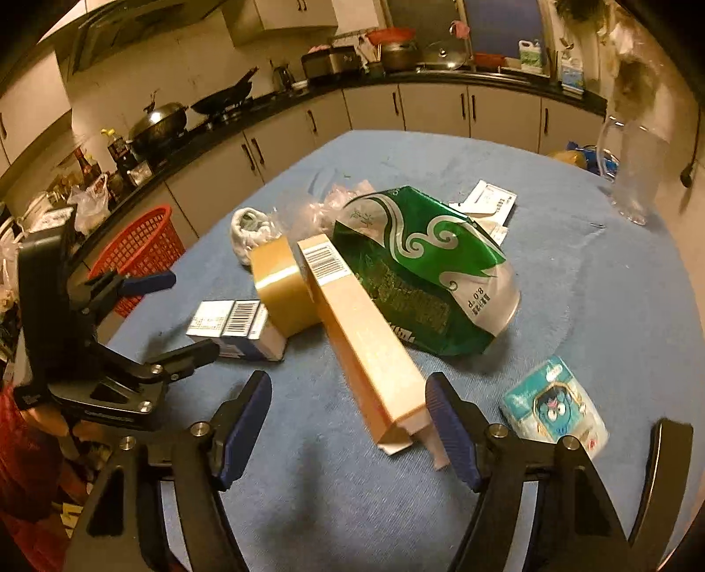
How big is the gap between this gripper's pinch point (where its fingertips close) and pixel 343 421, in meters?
0.052

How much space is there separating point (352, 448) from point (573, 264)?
0.260 metres

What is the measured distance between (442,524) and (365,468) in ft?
0.199

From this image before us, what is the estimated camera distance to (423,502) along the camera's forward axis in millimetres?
120

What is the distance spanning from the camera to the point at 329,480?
13.9 centimetres

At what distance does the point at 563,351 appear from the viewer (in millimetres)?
153

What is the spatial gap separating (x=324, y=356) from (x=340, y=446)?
6.8 cm

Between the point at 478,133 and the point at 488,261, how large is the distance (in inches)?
53.73

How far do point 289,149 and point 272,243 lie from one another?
3.858 ft

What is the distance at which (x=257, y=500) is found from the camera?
13.4 centimetres

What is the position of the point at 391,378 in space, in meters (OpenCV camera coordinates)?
(0.022, 0.038, 0.130)

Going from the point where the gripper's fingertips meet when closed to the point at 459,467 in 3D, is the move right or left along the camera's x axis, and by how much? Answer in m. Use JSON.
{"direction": "right", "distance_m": 0.033}

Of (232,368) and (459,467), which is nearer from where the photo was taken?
(459,467)

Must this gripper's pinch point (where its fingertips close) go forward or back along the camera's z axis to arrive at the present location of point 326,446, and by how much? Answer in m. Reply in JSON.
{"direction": "forward", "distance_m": 0.025}

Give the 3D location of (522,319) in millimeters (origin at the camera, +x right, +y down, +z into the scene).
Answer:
(137, 12, 179)

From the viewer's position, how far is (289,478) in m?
0.143

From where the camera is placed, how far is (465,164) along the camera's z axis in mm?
343

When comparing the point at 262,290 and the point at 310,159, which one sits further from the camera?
the point at 310,159

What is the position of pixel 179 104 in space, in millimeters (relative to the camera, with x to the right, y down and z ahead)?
(-728, -862, 754)

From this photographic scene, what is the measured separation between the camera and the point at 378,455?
0.475 feet

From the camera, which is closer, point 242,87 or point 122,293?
point 122,293

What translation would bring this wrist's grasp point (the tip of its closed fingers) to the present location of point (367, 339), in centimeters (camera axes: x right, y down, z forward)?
(1.0, -1.7, 1.8)

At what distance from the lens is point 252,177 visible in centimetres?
101.4

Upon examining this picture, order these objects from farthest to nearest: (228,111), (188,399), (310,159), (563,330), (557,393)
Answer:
(228,111) → (310,159) → (188,399) → (563,330) → (557,393)

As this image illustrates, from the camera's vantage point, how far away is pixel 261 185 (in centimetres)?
106.9

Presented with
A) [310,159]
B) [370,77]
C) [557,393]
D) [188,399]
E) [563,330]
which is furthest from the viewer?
[370,77]

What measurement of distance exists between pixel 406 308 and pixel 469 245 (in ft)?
0.196
